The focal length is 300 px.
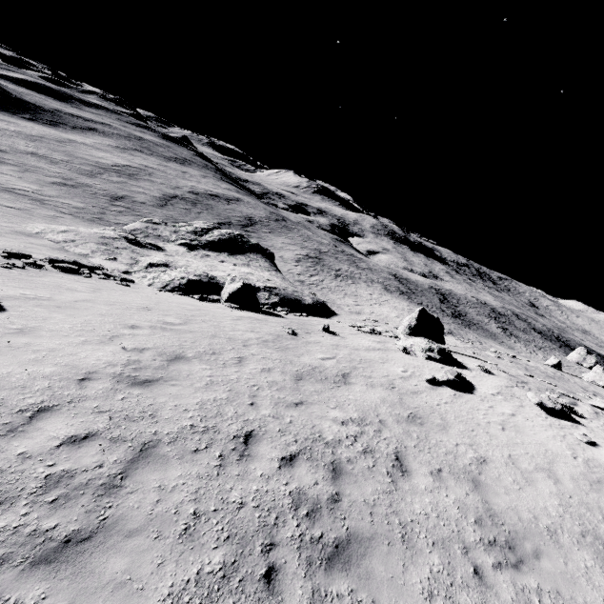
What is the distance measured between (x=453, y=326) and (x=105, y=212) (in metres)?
59.5

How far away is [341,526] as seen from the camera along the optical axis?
5.77 metres

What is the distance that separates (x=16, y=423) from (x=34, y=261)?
15.7m

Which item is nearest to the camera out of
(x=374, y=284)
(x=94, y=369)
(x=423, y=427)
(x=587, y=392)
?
(x=94, y=369)

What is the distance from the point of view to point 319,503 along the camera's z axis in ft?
19.9

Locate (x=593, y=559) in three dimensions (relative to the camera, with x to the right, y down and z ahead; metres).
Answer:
(6.55, 5.80, 6.85)

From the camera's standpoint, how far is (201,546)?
15.3ft

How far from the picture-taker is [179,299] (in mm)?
18399

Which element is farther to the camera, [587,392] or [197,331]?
[587,392]

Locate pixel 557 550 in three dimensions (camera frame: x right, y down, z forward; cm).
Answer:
(578, 560, 688)

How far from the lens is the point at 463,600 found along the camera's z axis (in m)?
5.23

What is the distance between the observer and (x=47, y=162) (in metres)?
57.6

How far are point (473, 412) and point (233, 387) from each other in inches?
365

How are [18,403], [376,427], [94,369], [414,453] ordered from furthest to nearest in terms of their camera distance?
[376,427] → [414,453] → [94,369] → [18,403]

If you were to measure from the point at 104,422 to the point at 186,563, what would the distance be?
3.26m

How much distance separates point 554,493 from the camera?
8516 millimetres

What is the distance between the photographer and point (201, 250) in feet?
124

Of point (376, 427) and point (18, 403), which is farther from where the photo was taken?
point (376, 427)

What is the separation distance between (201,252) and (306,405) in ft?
103

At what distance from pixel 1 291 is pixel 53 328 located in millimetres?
3668

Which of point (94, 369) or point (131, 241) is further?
point (131, 241)

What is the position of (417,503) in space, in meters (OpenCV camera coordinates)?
(2.63, 4.58, 6.93)

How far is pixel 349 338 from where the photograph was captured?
1803 cm
